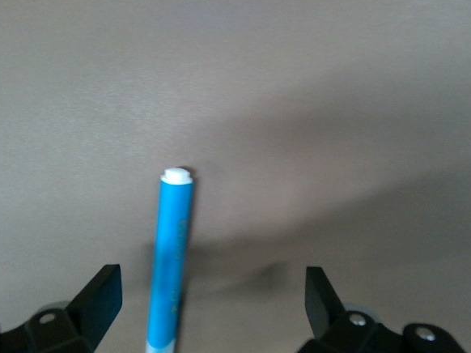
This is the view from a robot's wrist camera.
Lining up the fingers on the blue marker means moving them 0.025 m to the left and 0.005 m up.
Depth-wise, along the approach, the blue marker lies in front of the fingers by 0.007 m.
